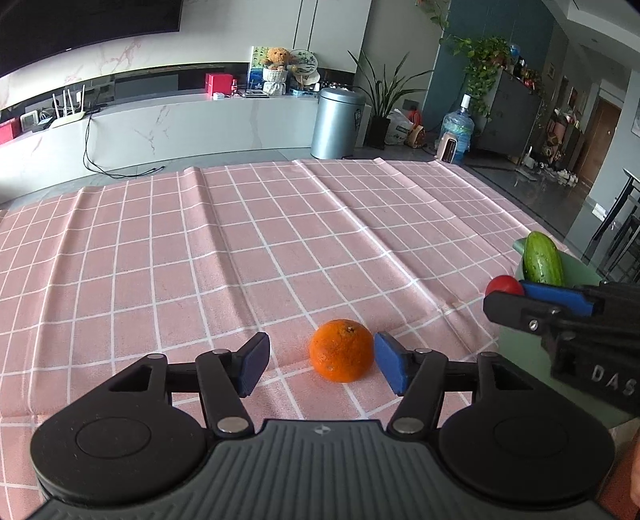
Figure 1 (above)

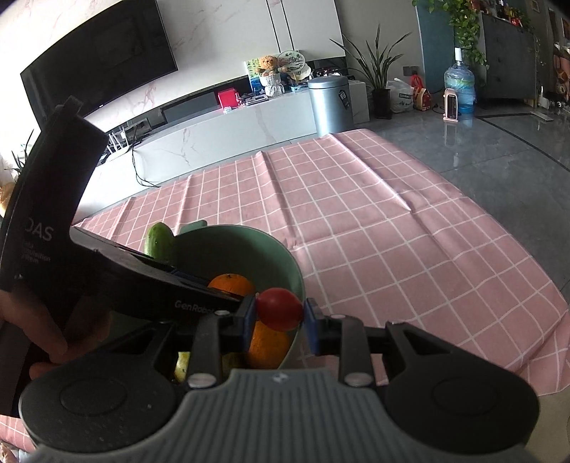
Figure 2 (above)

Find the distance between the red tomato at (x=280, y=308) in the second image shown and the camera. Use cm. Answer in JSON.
{"estimate_cm": 13.8}
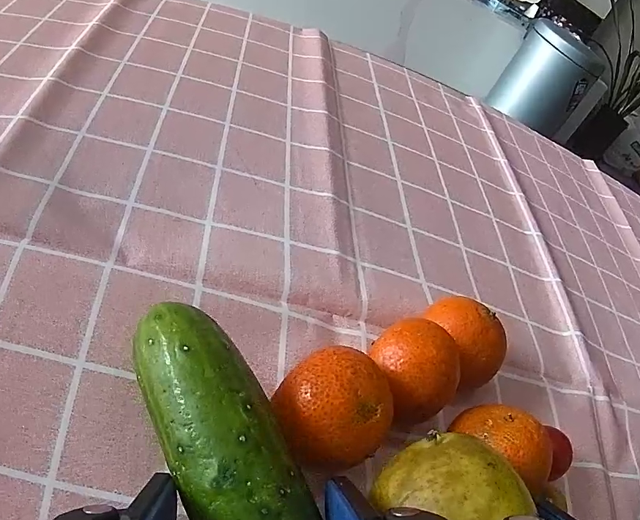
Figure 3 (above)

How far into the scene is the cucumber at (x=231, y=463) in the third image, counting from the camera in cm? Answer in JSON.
{"estimate_cm": 13.0}
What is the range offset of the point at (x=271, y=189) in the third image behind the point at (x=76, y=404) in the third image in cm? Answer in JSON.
{"estimate_cm": 12.6}
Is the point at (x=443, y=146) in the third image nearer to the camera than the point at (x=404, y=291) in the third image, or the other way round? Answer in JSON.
{"estimate": "point at (x=404, y=291) in the third image"}
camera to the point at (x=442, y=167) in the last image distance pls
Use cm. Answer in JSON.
{"estimate_cm": 40.3}
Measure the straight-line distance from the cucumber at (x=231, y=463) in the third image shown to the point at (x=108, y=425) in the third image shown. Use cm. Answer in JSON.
{"estimate_cm": 6.7}
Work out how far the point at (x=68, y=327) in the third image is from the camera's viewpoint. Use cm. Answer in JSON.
{"estimate_cm": 19.2}
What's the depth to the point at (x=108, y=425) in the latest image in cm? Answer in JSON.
{"estimate_cm": 17.4}
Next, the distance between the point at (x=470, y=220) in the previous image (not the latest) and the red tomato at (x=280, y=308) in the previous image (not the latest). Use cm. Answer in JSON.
{"estimate_cm": 31.0}
